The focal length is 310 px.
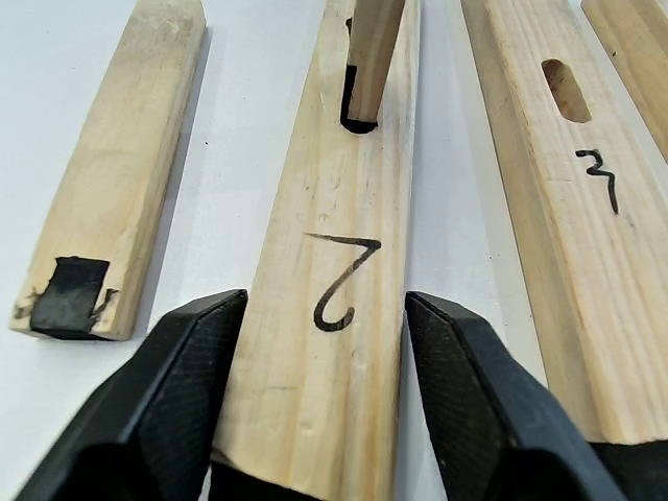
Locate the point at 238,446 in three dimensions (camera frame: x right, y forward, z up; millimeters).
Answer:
(-21, 70, -38)

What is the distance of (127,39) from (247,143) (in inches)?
2.46

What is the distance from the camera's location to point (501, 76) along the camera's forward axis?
120 millimetres

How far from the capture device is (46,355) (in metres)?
0.09

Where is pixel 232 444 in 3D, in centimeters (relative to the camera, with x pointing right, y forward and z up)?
(-2.2, 7.0, -3.8)

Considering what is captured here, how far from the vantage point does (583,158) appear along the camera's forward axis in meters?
0.10

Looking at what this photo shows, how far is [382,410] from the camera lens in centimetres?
7.5

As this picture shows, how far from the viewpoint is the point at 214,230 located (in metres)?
0.11

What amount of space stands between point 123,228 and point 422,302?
8.8cm

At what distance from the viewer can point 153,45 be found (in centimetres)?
12.2

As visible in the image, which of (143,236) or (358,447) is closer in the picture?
(358,447)

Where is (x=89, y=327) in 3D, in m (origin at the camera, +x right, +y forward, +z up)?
(-0.063, 0.082, -0.014)

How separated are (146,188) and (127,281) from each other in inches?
1.18

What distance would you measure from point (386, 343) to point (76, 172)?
106 millimetres

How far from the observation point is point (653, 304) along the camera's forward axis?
8.2 centimetres

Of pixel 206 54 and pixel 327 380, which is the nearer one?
pixel 327 380

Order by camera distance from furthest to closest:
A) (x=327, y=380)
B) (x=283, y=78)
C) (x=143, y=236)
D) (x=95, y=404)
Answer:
(x=283, y=78) → (x=143, y=236) → (x=327, y=380) → (x=95, y=404)

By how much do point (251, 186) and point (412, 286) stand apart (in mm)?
68

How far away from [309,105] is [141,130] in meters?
0.06

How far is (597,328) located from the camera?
3.10 inches

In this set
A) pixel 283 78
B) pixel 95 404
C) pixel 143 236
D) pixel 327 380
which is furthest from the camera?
pixel 283 78

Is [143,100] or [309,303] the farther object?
[143,100]

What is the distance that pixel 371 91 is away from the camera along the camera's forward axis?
0.318 ft
